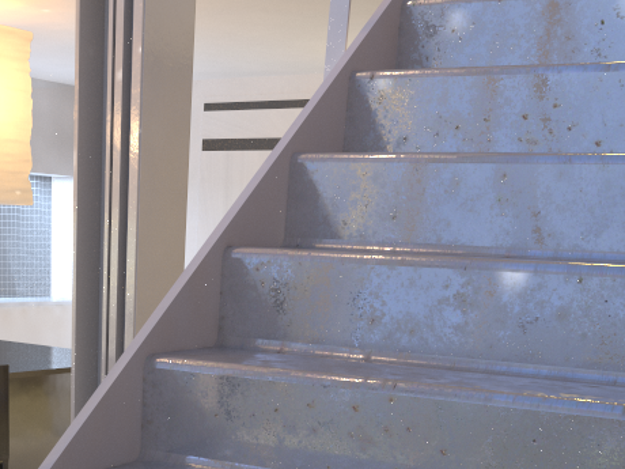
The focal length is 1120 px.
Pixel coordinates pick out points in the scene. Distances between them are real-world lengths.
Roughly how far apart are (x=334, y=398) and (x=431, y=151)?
0.43 meters

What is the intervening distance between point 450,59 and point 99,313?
1131 mm

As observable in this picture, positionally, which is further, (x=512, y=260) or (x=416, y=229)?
(x=416, y=229)

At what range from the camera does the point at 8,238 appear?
4.62 meters

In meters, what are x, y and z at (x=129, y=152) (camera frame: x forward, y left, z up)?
(2.17, 0.33, 0.14)

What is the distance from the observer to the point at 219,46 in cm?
372

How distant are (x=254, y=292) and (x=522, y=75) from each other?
0.35 metres

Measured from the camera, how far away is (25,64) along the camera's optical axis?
10.2 feet

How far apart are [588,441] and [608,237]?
29 cm

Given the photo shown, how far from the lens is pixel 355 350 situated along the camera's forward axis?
989mm

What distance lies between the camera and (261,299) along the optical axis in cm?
103

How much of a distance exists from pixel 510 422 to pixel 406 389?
0.26 ft

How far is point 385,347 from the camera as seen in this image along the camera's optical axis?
3.21 feet

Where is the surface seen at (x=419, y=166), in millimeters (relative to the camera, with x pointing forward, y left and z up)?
(1106, -94, 53)

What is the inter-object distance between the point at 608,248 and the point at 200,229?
349 cm

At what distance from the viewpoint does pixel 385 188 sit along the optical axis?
112cm

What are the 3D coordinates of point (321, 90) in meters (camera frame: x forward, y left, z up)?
(1.22, -0.01, 0.13)

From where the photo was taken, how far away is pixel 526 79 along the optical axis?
1.20 meters

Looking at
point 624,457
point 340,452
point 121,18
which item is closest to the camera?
point 624,457

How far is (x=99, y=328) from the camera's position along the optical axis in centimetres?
229

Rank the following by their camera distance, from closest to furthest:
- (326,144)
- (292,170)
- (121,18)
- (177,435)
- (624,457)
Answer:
(624,457), (177,435), (292,170), (326,144), (121,18)

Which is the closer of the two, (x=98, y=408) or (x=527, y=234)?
(x=98, y=408)

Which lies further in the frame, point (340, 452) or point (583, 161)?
point (583, 161)
